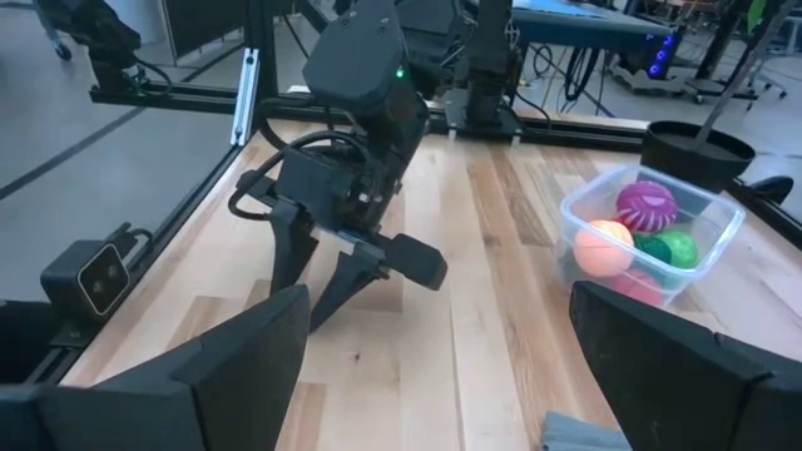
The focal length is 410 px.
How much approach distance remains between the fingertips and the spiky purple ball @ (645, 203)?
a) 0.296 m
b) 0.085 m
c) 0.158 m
a
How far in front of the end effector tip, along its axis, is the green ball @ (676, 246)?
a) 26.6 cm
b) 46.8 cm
a
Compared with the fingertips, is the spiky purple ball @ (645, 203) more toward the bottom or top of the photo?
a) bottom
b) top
b
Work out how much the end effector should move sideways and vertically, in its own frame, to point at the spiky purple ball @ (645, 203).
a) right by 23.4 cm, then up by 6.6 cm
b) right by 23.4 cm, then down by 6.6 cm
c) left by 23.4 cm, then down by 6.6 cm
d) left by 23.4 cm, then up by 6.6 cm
b
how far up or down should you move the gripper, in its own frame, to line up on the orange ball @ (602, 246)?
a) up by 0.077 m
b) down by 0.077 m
b
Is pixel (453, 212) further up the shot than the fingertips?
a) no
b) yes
b
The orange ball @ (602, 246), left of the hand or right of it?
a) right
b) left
a
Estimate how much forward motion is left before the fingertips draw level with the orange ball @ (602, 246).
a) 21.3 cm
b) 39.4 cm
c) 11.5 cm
a
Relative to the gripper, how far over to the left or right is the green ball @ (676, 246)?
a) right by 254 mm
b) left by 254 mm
a
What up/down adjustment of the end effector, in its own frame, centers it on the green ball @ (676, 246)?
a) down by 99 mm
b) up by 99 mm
a
